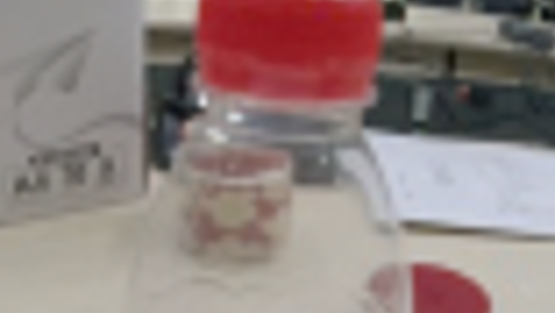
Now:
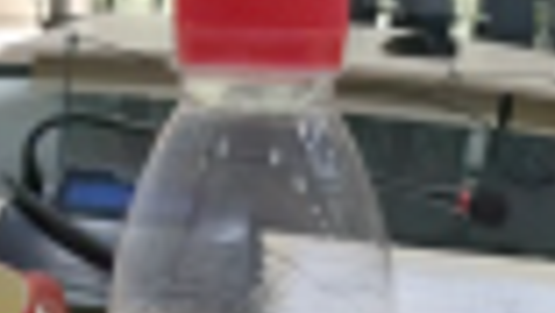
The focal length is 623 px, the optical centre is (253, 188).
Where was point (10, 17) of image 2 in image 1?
out of view
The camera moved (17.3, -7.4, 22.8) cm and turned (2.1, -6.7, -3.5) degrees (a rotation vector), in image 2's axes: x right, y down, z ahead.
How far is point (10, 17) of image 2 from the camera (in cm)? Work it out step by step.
Same point in image 1: out of view, so can't triangulate
Estimated depth ~ 462.5 cm
